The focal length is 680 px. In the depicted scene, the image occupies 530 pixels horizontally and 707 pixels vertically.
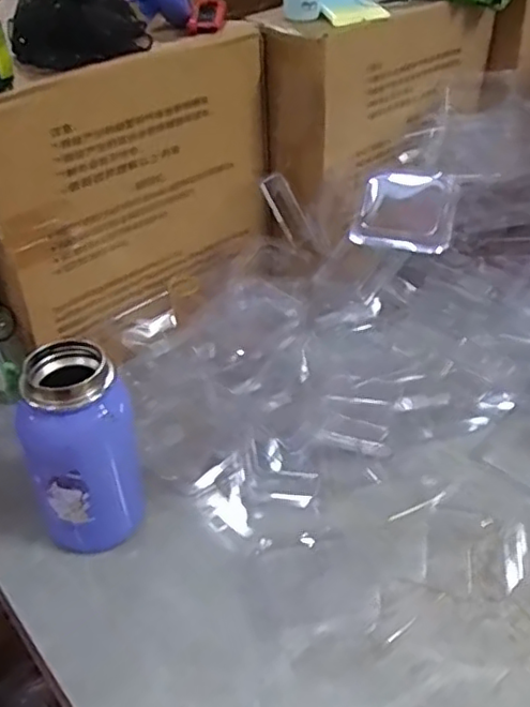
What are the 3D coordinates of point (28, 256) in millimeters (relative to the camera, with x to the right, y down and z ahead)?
(-192, -79, 542)

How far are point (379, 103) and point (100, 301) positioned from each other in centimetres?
33.8

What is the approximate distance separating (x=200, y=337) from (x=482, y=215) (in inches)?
13.00

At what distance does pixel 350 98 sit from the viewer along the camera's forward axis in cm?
63.4

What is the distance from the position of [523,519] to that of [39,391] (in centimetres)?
35.1

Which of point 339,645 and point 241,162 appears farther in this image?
point 241,162

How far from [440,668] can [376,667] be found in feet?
0.124

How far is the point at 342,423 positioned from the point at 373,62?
35.0cm

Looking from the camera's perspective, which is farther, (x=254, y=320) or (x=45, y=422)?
(x=254, y=320)

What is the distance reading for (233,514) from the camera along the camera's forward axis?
509mm

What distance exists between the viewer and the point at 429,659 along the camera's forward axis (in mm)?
423

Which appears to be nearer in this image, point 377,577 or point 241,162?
point 377,577

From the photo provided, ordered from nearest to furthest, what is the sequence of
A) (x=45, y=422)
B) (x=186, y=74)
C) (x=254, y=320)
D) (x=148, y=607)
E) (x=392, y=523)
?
(x=45, y=422) < (x=148, y=607) < (x=392, y=523) < (x=186, y=74) < (x=254, y=320)

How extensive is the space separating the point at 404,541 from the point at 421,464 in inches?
2.80

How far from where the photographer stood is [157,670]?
1.384 feet

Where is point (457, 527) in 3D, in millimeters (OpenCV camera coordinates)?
(138, 124, 499)

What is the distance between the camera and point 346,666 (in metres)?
0.421

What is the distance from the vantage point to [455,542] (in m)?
0.489

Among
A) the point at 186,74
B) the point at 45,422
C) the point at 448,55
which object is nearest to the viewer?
the point at 45,422

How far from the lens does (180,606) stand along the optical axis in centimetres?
45.9

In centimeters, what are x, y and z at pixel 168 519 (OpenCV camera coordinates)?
(-7.1, 12.2, 50.8)

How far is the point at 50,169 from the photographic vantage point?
0.516m

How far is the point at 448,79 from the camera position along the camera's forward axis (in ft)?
2.370
